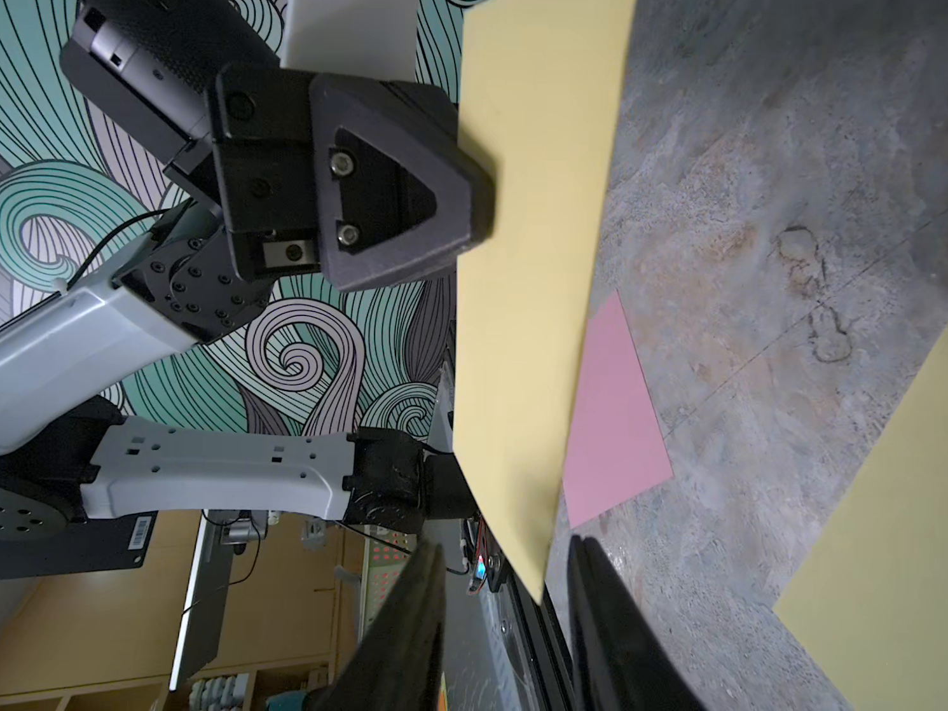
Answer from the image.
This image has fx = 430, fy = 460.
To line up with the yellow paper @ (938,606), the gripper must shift right.
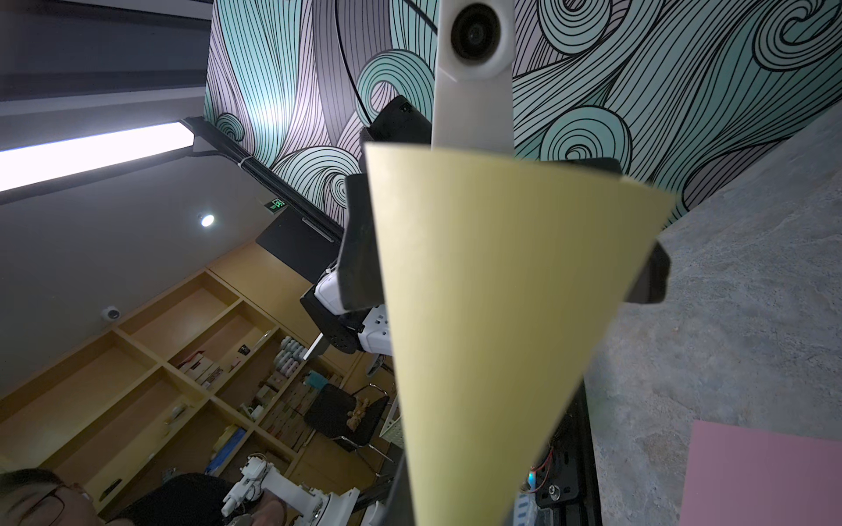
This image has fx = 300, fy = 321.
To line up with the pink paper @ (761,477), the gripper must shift right.
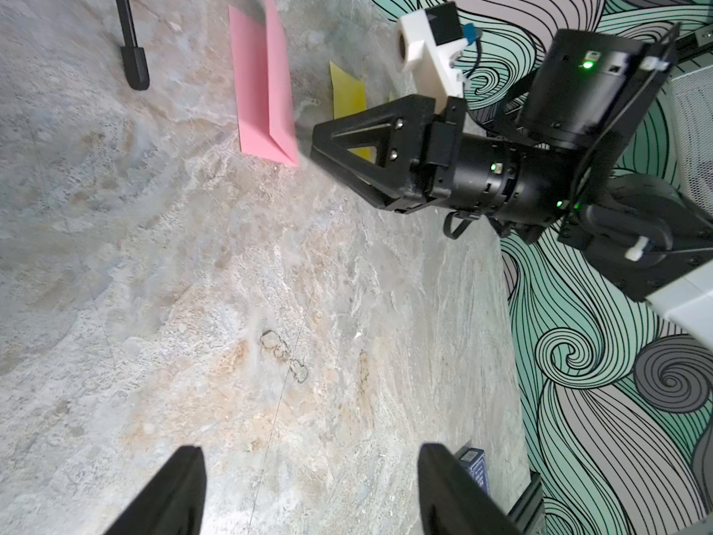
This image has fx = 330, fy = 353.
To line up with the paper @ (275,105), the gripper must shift left.
